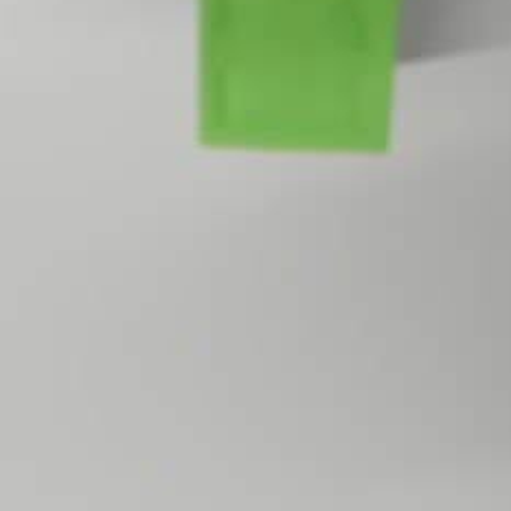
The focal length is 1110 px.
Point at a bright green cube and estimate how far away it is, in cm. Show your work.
Pixel: (297, 3)
Edges: (202, 36), (395, 41)
Size in pixels = √((395 - 202)² + (41 - 36)²) = 193 px
Real size ≈ 5.2 cm
Distance = focal length × real size / size in pixels = 1110 × 5.2 / 193 = 29.9 cm
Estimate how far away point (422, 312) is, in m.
0.434
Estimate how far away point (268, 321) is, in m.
0.437
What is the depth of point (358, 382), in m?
0.444
